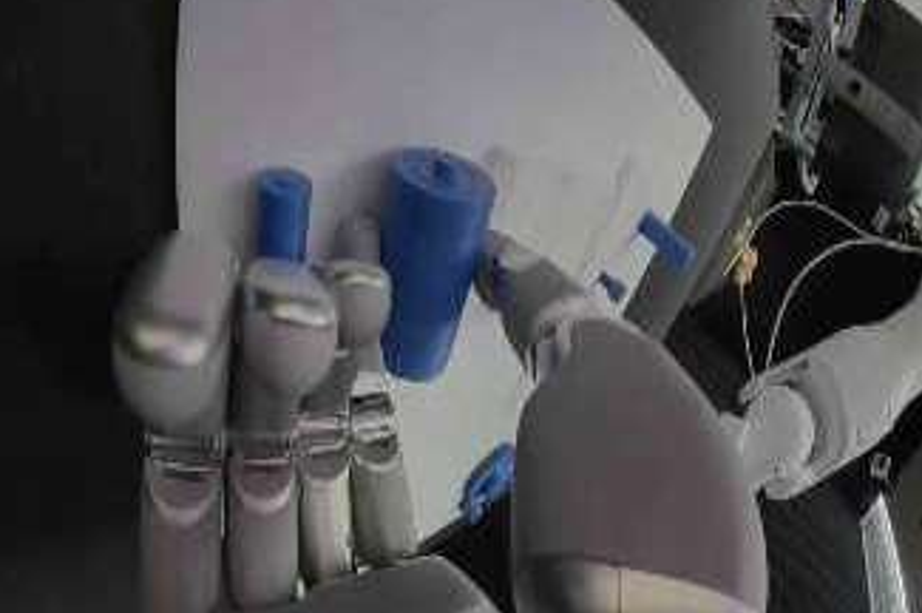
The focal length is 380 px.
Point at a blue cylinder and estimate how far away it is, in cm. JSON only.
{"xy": [438, 208], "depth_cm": 9.9}
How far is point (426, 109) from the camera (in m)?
0.11
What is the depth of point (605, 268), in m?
0.24
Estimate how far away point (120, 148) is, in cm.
7.4
